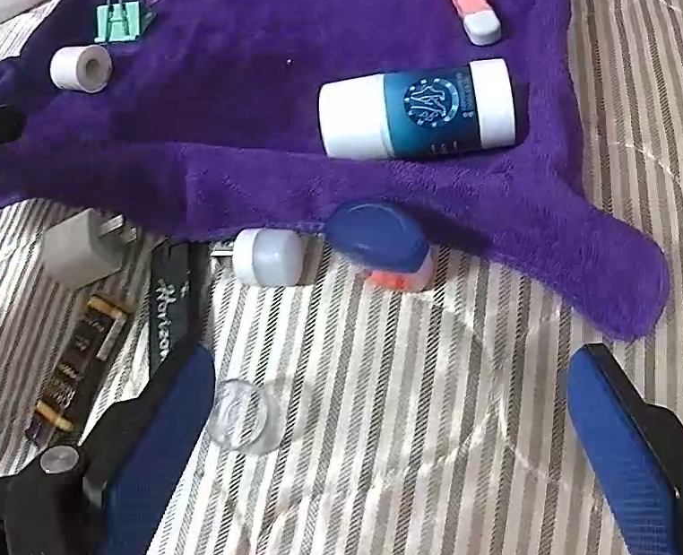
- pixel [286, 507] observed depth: 0.19 meters
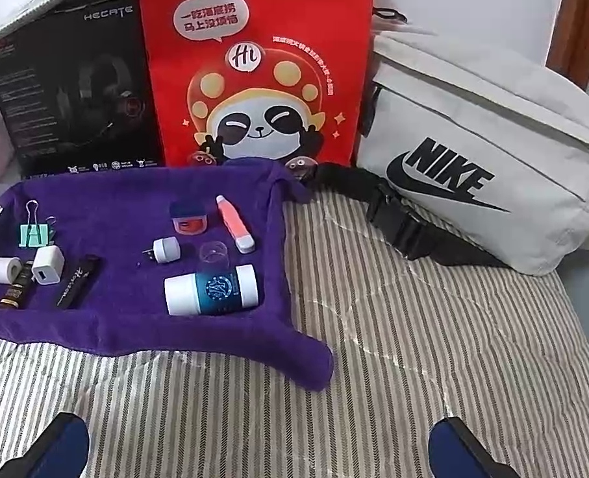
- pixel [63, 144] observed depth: 0.44 meters
